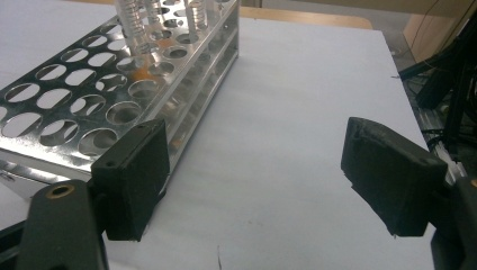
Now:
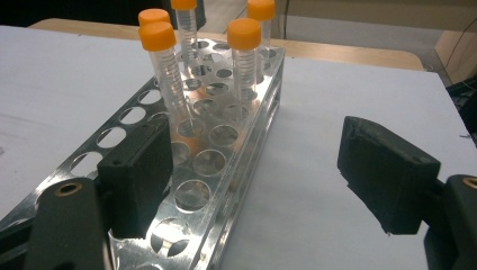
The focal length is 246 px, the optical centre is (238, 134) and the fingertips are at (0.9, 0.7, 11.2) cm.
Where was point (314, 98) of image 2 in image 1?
[271, 50]
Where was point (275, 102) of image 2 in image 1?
[233, 51]
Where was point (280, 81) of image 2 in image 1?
[236, 30]
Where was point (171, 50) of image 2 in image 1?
out of view
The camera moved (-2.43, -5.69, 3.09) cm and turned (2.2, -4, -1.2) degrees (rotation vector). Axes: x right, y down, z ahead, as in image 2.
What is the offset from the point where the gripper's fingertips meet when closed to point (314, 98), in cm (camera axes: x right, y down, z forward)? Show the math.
Match in image 1: (271, 50)
Lens distortion: small
With the camera's turn undone = (271, 50) rotated by (-2.2, 4, 1.2) degrees = (290, 60)
Disparity in y = 60 - 98 = -38 px
Pixels from centre = 60 - 134 = -74 px
Depth = (focal length × move down - pixels from centre × move ahead) / disparity = (246 × (-5.69) - (-74) × 3.09) / (-38) = (-1399.74 - (-228.66)) / (-38) = -1171.08 / (-38) = 30.8 cm
Right of the camera = (x - centre x) × depth / focal length = (314 - 238) × 30.8 / 246 = 9.5 cm
Down from the camera = (y - centre y) × depth / focal length = (98 - 134) × 30.8 / 246 = -4.5 cm
From the fingertips = (right, down, depth) - fingertips = (9.5, -4.5, 30.8) - (0.9, 0.7, 11.2) = (8.6, -5.2, 19.6) cm
Between the fingers? no
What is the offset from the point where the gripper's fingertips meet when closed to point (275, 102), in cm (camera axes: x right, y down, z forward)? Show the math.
Match in image 1: (233, 51)
Lens distortion: small
With the camera's turn undone = (233, 51) rotated by (-2.2, 4, 1.2) degrees = (252, 61)
Disparity in y = 61 - 102 = -41 px
Pixels from centre = 61 - 134 = -73 px
Depth = (focal length × move down - pixels from centre × move ahead) / disparity = (246 × (-5.69) - (-73) × 3.09) / (-41) = (-1399.74 - (-225.57)) / (-41) = -1174.17 / (-41) = 28.6 cm
Right of the camera = (x - centre x) × depth / focal length = (275 - 238) × 28.6 / 246 = 4.3 cm
Down from the camera = (y - centre y) × depth / focal length = (102 - 134) × 28.6 / 246 = -3.7 cm
From the fingertips = (right, down, depth) - fingertips = (4.3, -3.7, 28.6) - (0.9, 0.7, 11.2) = (3.4, -4.4, 17.4) cm
Between the fingers? no
